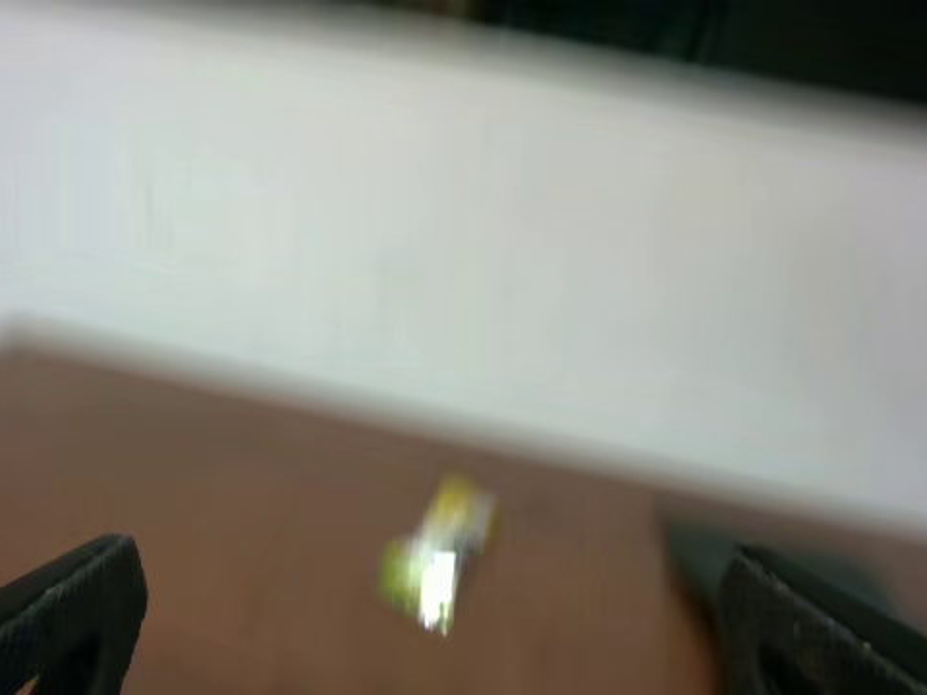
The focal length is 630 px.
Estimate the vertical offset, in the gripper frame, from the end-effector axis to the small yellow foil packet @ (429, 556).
0.26 m down
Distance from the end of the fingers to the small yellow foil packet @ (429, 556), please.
About 0.37 m
